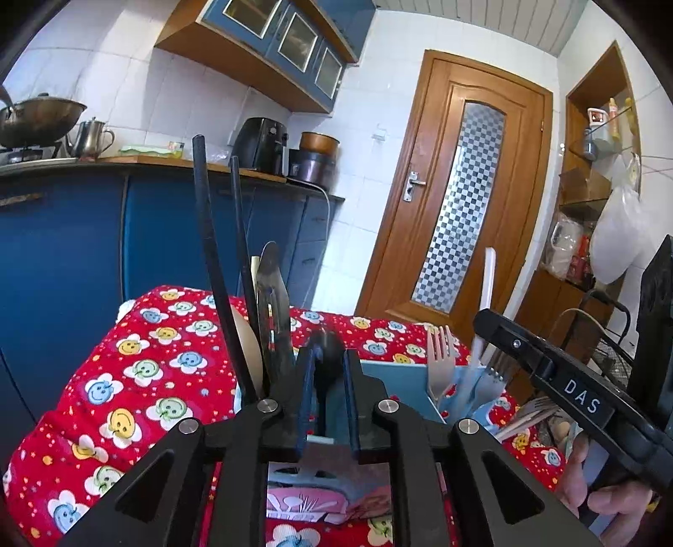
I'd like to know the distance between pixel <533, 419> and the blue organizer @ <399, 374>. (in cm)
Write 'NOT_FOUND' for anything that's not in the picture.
11.4 centimetres
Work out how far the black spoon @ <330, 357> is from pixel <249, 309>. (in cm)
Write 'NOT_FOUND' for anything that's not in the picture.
4.8 centimetres
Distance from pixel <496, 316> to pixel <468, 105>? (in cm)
158.4 centimetres
